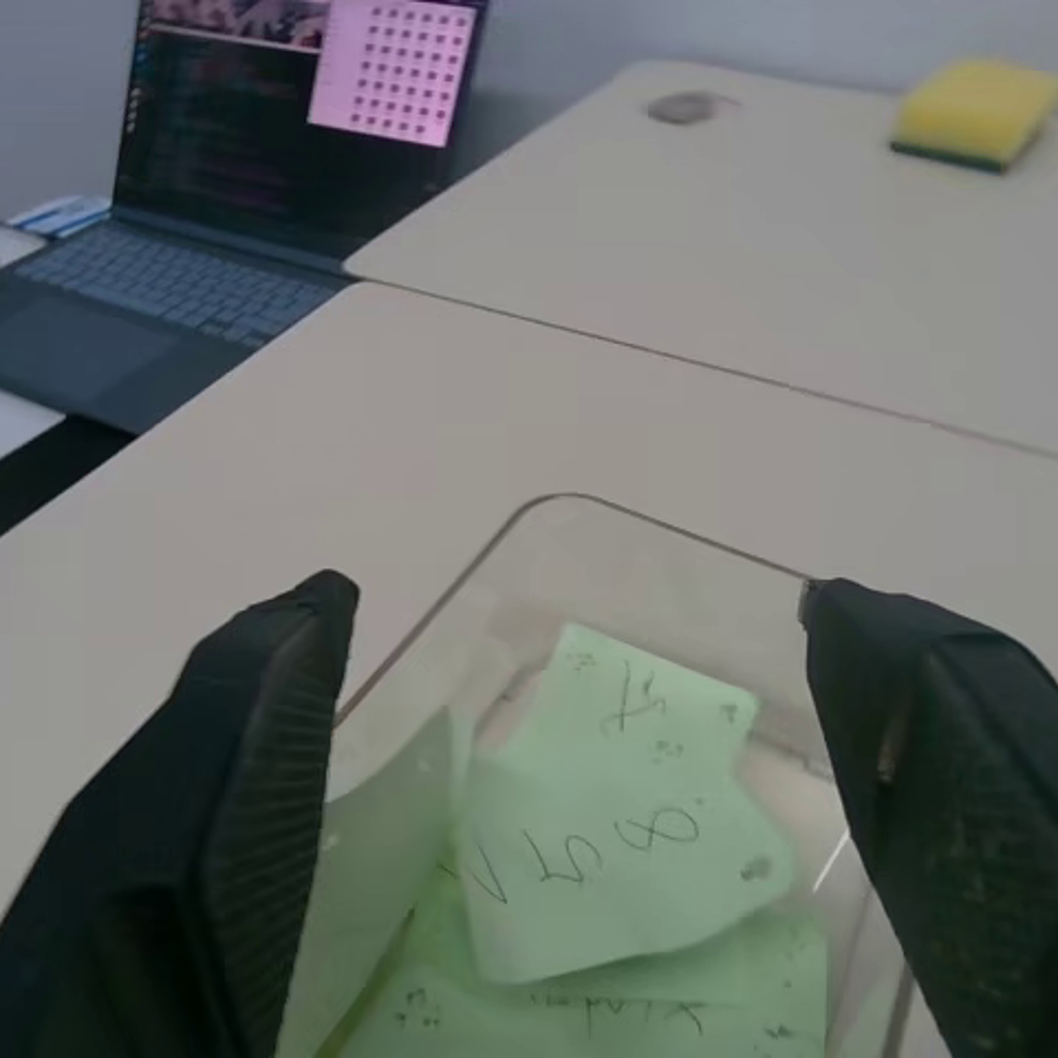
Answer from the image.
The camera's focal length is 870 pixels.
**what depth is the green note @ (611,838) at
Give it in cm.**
Looks like 19.2 centimeters.

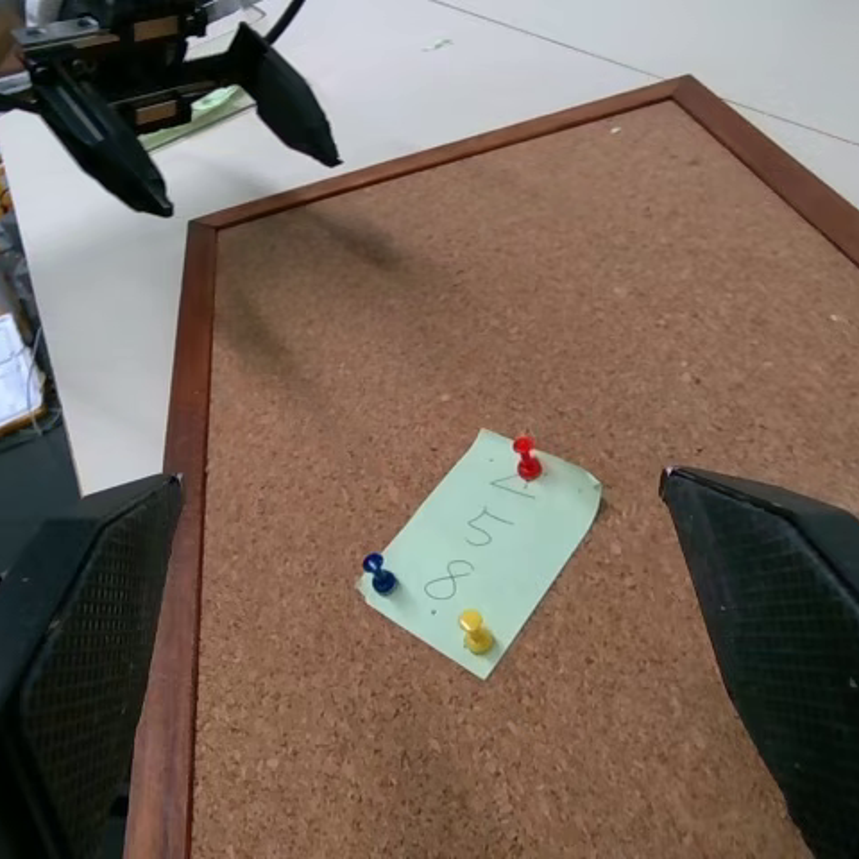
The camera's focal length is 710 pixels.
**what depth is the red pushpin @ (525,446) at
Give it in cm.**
Looks like 23.0 centimeters.

